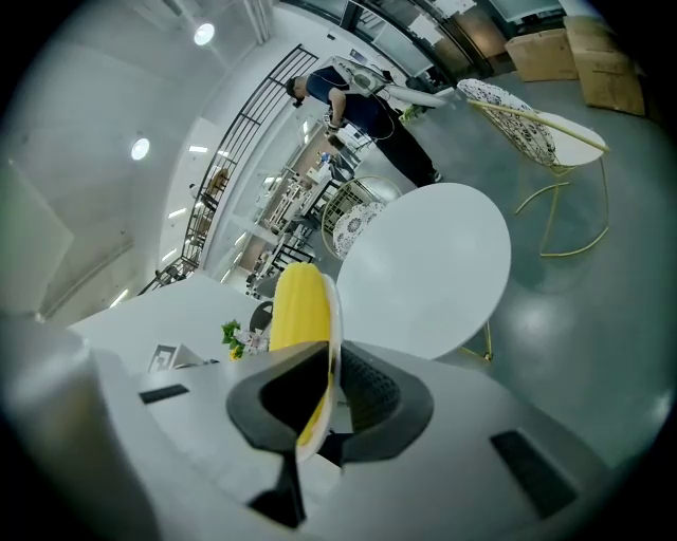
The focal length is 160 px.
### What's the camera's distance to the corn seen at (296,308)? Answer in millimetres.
118 mm.

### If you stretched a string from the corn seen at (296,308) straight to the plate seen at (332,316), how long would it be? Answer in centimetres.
2.8 cm.

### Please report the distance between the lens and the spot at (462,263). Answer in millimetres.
242 mm.

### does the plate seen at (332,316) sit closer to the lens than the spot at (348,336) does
Yes.

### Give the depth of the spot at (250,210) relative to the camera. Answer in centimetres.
443.7 cm.

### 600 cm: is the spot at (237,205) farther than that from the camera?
No.

